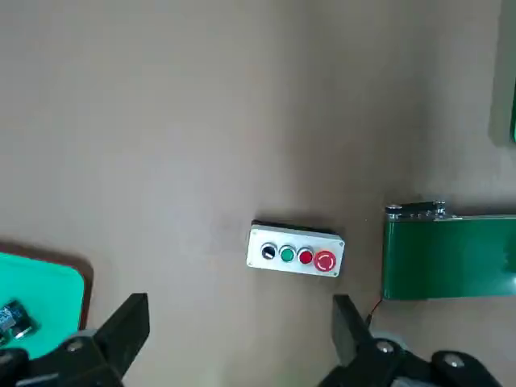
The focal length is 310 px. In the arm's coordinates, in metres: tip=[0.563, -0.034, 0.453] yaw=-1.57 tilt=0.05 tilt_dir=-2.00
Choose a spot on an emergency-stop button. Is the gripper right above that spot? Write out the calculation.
Emergency-stop button: pixel (325, 261)
Going straight down, the gripper lands at: (248, 189)
Gap right in the image ≈ 0.134 m
Gap up in the image ≈ -0.118 m
Image right, in the arm's axes = (cos(yaw), sin(yaw)) = (cos(-1.57), sin(-1.57)) = (0.001, -1.000)
Image up, in the arm's axes = (-sin(yaw), cos(yaw)) = (1.000, 0.001)
Move = gap right × image right + gap up × image up = 0.134 × (0.001, -1.000) + (-0.118) × (1.000, 0.001) = (-0.118, -0.134) m
New position = tip + move = (0.563, -0.034) + (-0.118, -0.134) = (0.445, -0.168) m
Length of the move = √((-0.118)² + (-0.134)²) = 0.179 m
Lined up (within 0.02 m)? 0.179 ≥ 0.02, so no
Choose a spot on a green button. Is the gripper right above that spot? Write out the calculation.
Green button: pixel (287, 253)
Going straight down, the gripper lands at: (248, 189)
Gap right in the image ≈ 0.069 m
Gap up in the image ≈ -0.106 m
Image right, in the arm's axes = (cos(yaw), sin(yaw)) = (cos(-1.57), sin(-1.57)) = (0.001, -1.000)
Image up, in the arm's axes = (-sin(yaw), cos(yaw)) = (1.000, 0.001)
Move = gap right × image right + gap up × image up = 0.069 × (0.001, -1.000) + (-0.106) × (1.000, 0.001) = (-0.106, -0.069) m
New position = tip + move = (0.563, -0.034) + (-0.106, -0.069) = (0.457, -0.103) m
Length of the move = √((-0.106)² + (-0.069)²) = 0.126 m
Lined up (within 0.02 m)? 0.126 ≥ 0.02, so no
